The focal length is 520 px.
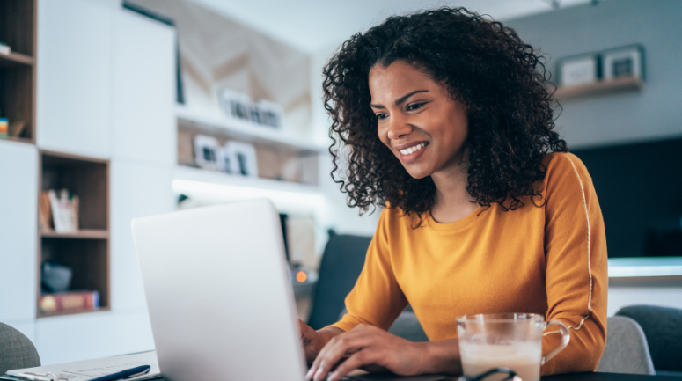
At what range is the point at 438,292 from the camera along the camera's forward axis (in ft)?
3.52

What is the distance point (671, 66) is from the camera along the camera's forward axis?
3639 millimetres

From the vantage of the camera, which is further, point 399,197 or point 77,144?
point 77,144

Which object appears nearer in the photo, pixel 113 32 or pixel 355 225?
pixel 113 32

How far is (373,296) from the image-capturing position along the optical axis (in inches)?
46.9

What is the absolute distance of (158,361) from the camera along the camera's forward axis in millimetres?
793

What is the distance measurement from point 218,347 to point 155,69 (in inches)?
100

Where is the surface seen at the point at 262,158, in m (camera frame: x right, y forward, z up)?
(-0.63, 4.20, 0.25)

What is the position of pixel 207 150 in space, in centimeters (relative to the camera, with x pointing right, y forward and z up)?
(-93, 365, 28)

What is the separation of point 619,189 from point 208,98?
3.02 meters

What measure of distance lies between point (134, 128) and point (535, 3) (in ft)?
10.0

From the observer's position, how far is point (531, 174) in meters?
1.00

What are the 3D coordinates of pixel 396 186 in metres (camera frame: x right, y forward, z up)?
(0.13, 1.27, 0.01)

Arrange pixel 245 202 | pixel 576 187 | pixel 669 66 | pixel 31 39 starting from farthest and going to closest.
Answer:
pixel 669 66, pixel 31 39, pixel 576 187, pixel 245 202

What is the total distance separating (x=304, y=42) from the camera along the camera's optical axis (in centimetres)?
467

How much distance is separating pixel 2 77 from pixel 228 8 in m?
1.88

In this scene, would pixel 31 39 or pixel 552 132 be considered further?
pixel 31 39

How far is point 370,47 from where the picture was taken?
116 cm

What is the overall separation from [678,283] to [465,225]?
10.2 ft

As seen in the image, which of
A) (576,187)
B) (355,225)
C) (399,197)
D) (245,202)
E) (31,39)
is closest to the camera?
(245,202)

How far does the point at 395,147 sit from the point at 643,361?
73 cm

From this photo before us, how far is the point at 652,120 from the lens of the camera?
3.71 m

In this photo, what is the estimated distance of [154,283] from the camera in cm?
75
